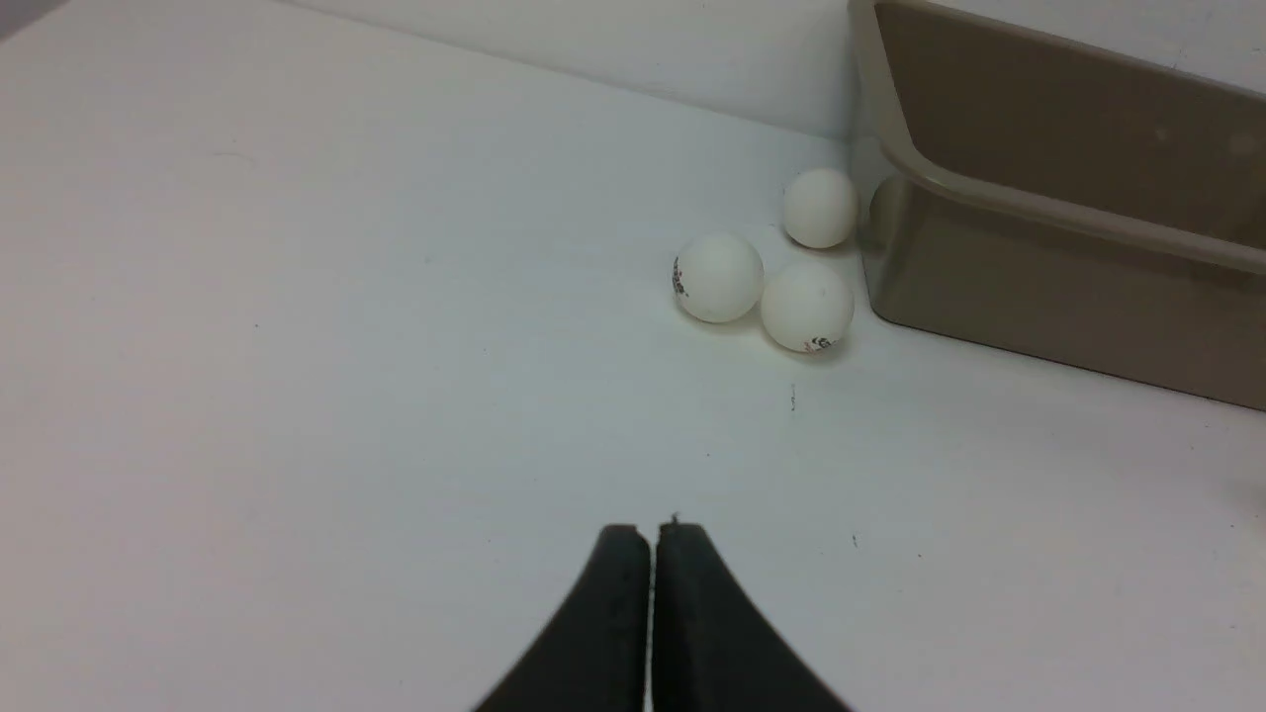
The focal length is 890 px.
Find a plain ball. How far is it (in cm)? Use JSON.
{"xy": [819, 201], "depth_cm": 44.4}
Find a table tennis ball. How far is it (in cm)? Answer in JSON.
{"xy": [718, 270], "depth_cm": 37.7}
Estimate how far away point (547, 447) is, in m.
0.326
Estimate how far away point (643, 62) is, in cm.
55.1
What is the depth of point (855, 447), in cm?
36.3
